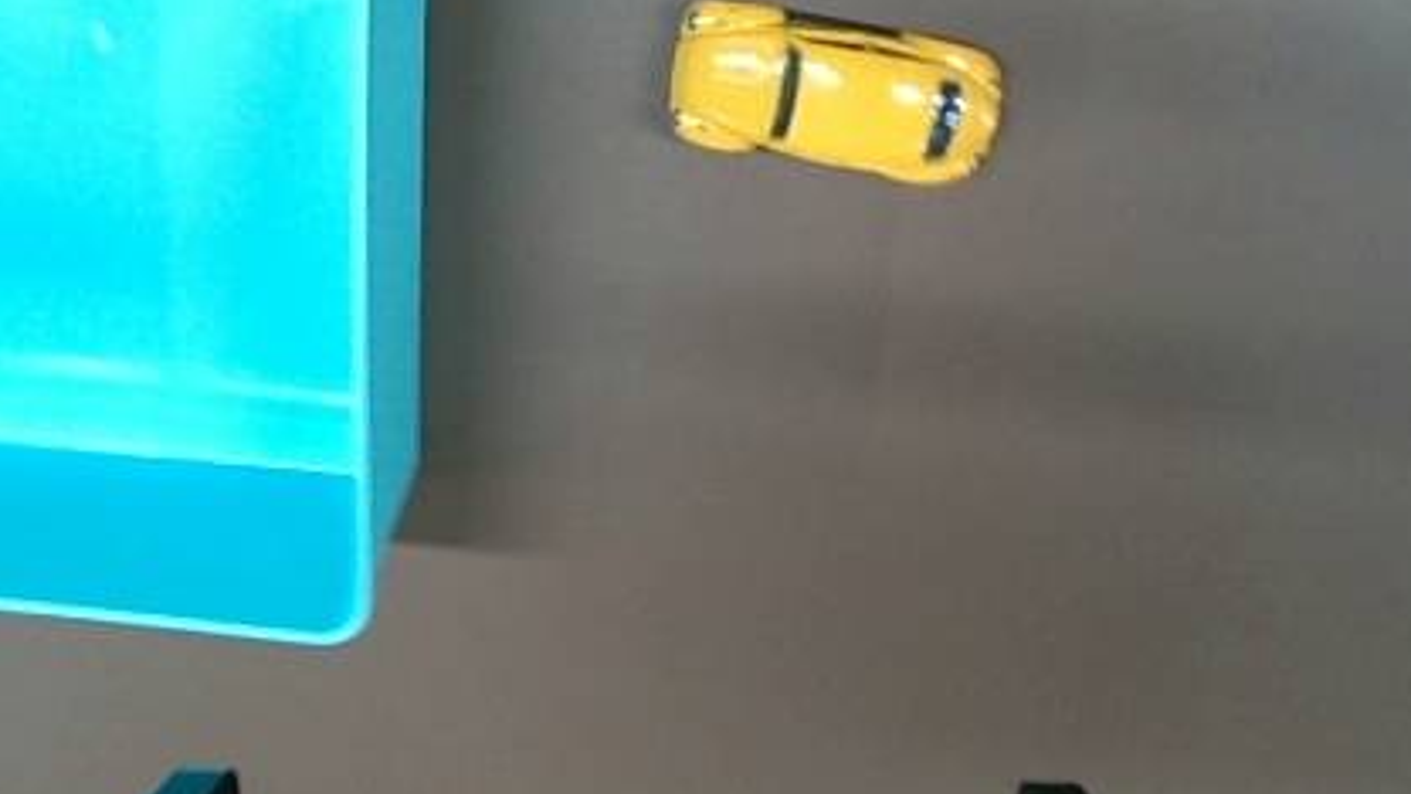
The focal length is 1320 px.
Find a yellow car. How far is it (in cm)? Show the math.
Location: (886, 103)
Endpoints: (673, 64), (997, 120)
Apparent size = √((997 − 673)² + (120 − 64)²) = 329 px
Physical size ≈ 10.3 cm
Distance from the camera = focal length × physical size / apparent size = 1320 × 10.3 / 329 = 41.3 cm
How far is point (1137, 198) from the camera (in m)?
0.442
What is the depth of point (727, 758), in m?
0.519
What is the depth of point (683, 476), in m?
0.481
